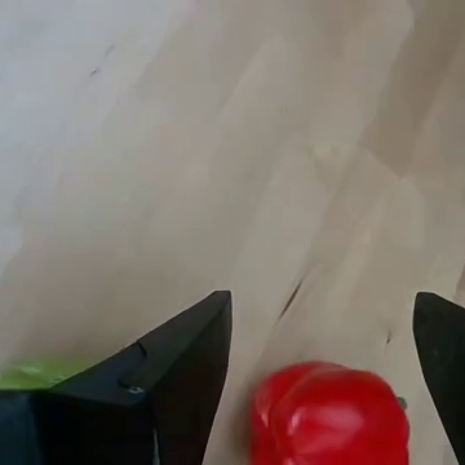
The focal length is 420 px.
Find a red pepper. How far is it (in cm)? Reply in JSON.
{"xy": [330, 413], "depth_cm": 20.0}
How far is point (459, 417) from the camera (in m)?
0.083
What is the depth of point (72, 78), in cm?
20.7
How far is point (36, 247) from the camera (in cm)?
19.8
